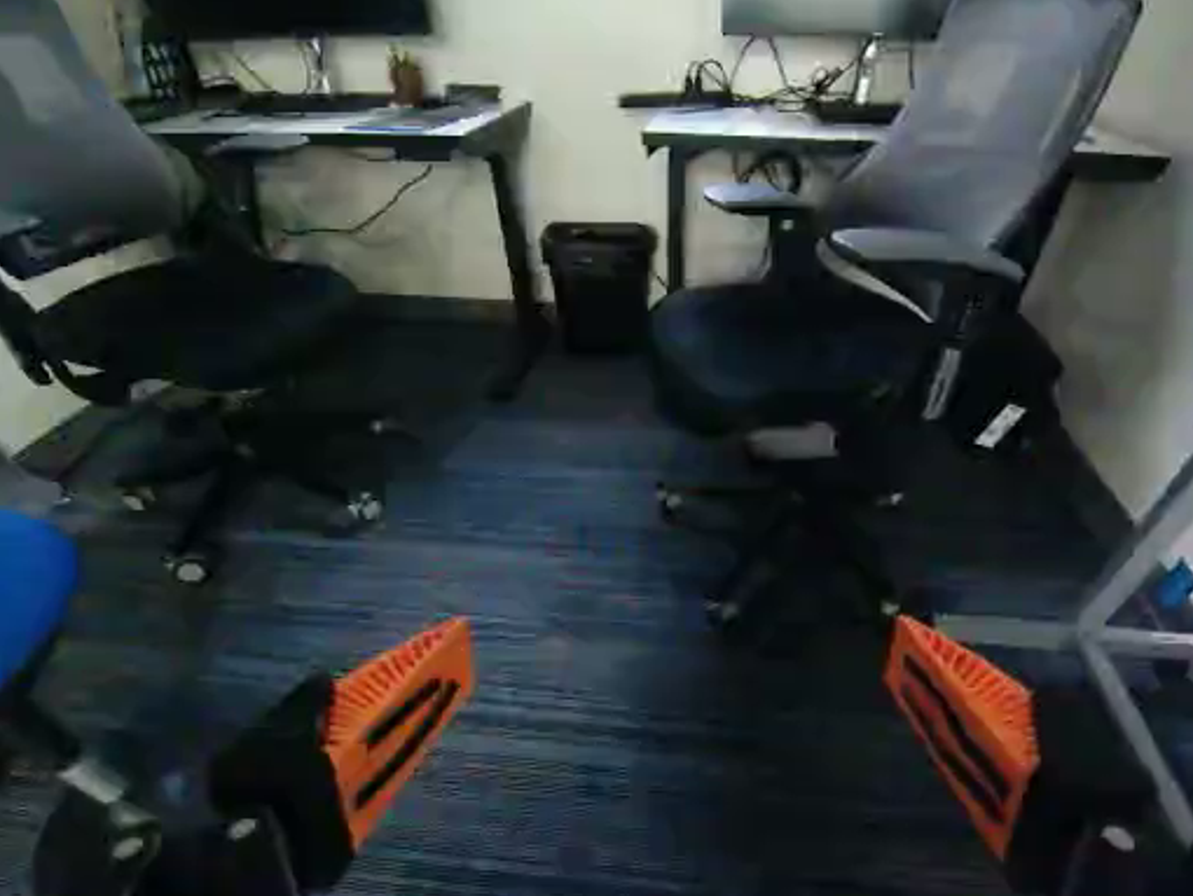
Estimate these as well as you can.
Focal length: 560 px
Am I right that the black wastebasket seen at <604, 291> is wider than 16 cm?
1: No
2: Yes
2
